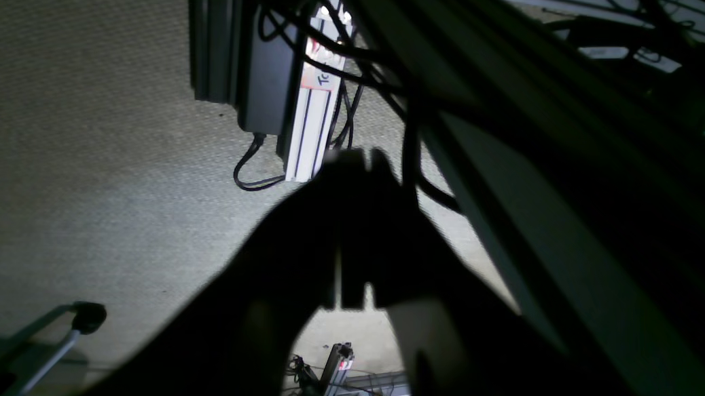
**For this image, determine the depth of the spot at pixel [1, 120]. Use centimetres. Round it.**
56 cm.

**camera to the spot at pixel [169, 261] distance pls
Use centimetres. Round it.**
85 cm.

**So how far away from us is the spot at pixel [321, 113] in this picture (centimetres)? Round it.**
59 cm.

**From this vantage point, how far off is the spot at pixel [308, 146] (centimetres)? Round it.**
63 cm.

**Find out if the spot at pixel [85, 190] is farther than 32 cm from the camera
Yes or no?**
Yes.

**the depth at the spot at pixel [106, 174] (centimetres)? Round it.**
66 cm.

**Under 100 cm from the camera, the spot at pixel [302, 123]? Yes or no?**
Yes.

